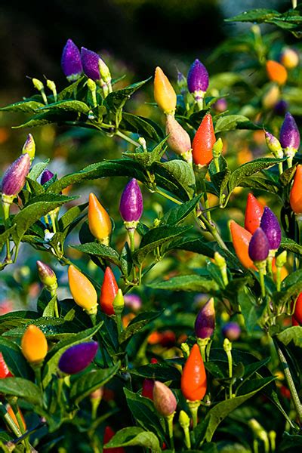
How far are the red pepper at (204, 142) and the purple pepper at (131, 202) from each other (m)? Format: JSON
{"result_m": 0.050}
What's the distance to the ripening pepper at (194, 376) from the camera position (m)? Format: JSON
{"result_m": 0.494}
How far does the ripening pepper at (194, 376) sit from the yellow pepper at (99, 220) (m)? Format: JSON
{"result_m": 0.102}
What's the distance from my viewpoint to the yellow pepper at (99, 220) (m)? Format: JSON
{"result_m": 0.546}
the depth at the purple pepper at (131, 202) (m)? Format: JSON
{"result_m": 0.536}
Does the gap between the lens and the plant stem at (171, 430) exceed 0.3 metres? Format: JSON
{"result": true}
Give an estimate of the distance between the green leaf at (224, 411) and the plant stem at (171, 430). [m] Format: JSON
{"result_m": 0.027}
